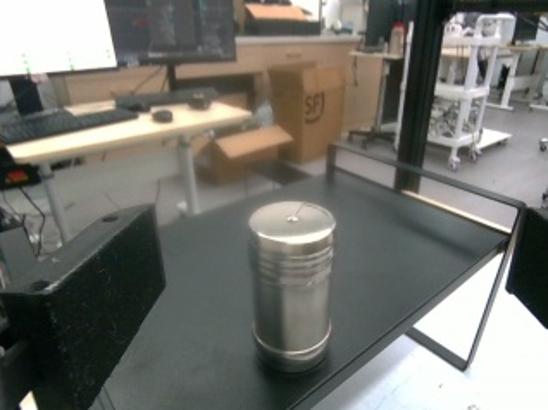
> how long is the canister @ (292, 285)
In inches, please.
Estimated 3.4in.
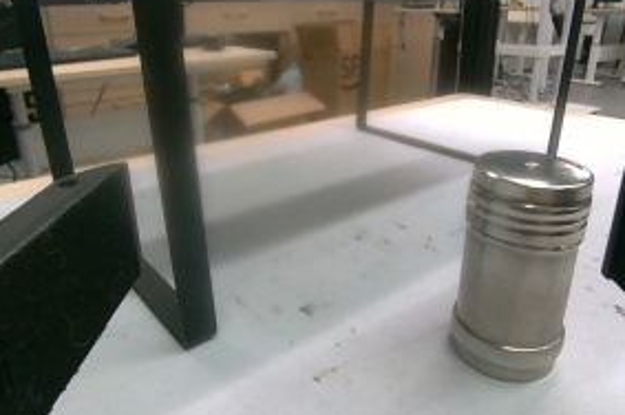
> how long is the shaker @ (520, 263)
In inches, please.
Estimated 3.4in.
